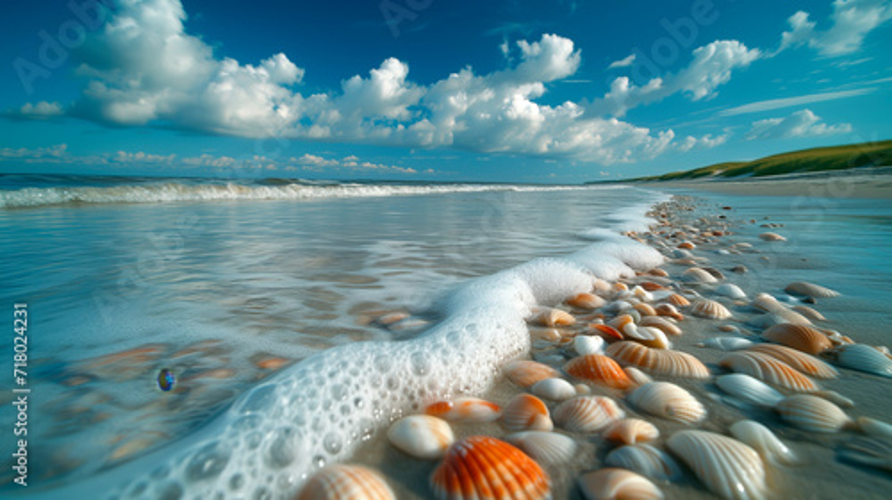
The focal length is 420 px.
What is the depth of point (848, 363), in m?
0.282
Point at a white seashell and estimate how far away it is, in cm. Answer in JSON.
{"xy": [668, 402], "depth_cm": 23.8}
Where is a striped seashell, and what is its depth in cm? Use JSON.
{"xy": [768, 370], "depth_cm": 26.7}
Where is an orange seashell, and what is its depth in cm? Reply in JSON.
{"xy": [598, 370], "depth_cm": 27.2}
